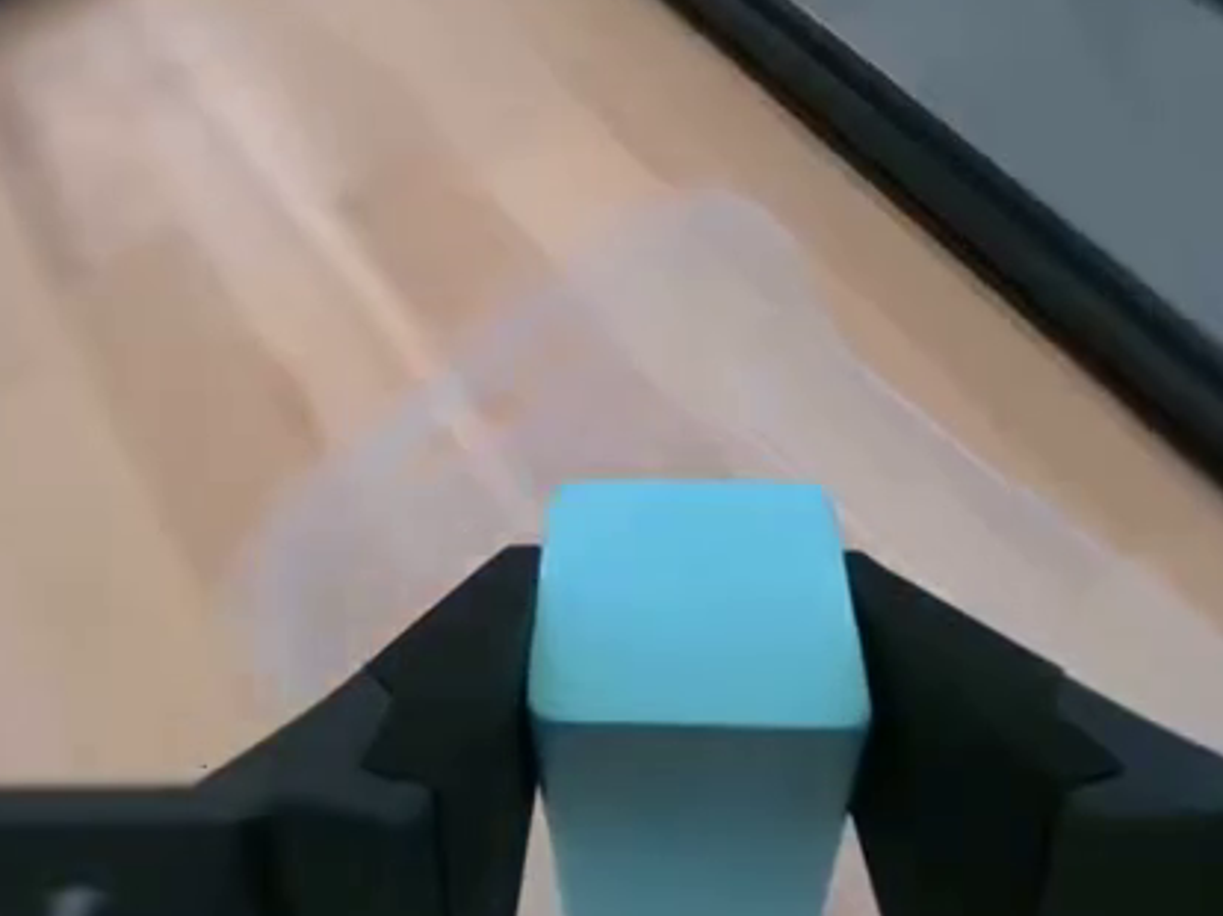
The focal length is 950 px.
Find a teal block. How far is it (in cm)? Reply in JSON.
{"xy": [698, 627], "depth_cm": 8.4}
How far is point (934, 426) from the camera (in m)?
0.261
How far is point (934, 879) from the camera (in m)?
0.073
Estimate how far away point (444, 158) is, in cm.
32.5
